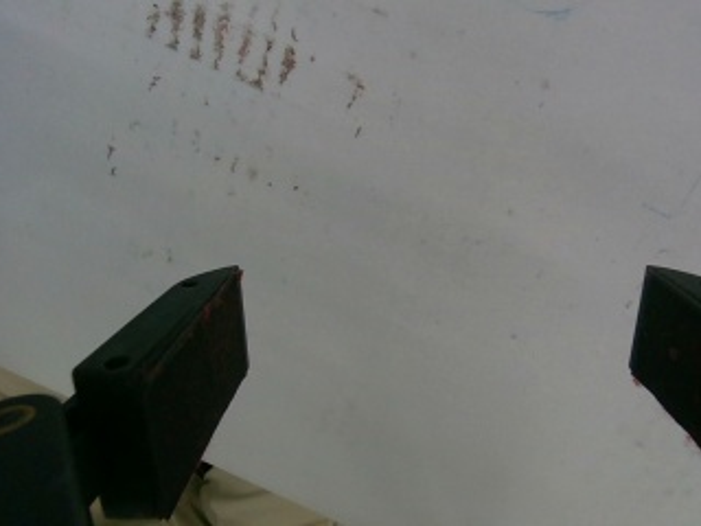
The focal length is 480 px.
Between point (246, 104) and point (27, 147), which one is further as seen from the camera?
point (27, 147)

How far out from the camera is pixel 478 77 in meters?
0.219

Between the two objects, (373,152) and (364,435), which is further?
(364,435)

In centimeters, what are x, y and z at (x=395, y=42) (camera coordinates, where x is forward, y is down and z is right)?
(22.3, -10.4, 2.2)

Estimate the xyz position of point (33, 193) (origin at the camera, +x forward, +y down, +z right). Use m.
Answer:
(0.292, -0.040, -0.183)

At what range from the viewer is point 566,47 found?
20.7cm

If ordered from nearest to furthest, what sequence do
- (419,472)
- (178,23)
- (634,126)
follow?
1. (634,126)
2. (178,23)
3. (419,472)

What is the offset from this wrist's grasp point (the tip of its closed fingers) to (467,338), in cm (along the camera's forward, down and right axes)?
(15.0, 3.4, 4.7)

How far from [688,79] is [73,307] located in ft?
1.185

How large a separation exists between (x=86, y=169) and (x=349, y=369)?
0.614 ft

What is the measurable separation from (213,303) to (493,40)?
190mm

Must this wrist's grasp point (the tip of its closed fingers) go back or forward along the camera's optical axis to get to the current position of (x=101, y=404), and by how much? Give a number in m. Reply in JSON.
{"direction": "back", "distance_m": 0.046}

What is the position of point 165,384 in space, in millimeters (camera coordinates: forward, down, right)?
(69, 17, -26)

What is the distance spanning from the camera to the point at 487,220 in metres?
0.238

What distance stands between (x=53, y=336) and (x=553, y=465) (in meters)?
0.326

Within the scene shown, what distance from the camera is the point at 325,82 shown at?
0.236 metres

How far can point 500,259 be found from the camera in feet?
0.798

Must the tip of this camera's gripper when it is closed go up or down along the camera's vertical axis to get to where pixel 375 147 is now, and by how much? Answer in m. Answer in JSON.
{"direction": "up", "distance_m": 0.066}

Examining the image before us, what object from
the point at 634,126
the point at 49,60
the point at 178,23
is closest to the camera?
the point at 634,126

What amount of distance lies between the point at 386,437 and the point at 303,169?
0.555 ft

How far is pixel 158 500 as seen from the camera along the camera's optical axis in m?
0.069

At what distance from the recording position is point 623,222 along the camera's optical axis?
22.3cm

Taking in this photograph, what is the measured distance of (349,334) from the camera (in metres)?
0.276

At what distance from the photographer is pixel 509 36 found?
21.1 cm

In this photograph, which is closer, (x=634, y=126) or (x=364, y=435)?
(x=634, y=126)

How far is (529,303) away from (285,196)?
0.466ft

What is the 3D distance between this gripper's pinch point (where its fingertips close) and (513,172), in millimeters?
143
